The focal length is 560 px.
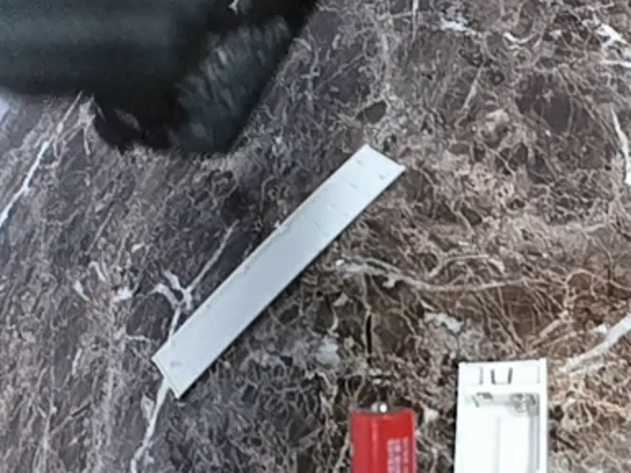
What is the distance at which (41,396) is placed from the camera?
0.292m

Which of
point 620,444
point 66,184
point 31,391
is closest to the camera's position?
point 620,444

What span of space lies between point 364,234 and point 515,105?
0.320 feet

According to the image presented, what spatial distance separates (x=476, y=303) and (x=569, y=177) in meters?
0.070

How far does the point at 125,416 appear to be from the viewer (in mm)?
256

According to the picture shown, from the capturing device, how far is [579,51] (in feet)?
0.844

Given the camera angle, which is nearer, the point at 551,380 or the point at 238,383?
the point at 551,380

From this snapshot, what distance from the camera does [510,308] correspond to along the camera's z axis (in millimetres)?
203

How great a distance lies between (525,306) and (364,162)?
0.365 feet

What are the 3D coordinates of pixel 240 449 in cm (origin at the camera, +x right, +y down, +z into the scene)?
(-3.2, 8.7, 22.0)

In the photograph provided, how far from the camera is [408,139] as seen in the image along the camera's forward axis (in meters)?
0.272

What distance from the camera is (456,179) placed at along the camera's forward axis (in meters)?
0.247

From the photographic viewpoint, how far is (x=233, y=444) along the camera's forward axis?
0.732ft

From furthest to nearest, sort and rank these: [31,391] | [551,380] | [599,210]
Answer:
[31,391]
[599,210]
[551,380]

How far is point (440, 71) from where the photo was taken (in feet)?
0.954

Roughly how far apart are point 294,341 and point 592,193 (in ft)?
0.462

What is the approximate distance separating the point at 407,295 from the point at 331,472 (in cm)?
7.7

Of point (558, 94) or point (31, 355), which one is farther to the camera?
point (31, 355)

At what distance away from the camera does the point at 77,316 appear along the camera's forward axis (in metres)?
0.313

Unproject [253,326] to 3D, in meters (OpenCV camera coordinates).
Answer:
(-0.028, 0.040, 0.251)

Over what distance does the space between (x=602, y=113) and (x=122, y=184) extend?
11.56 inches

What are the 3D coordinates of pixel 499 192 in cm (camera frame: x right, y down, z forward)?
(7.9, -2.0, 23.3)
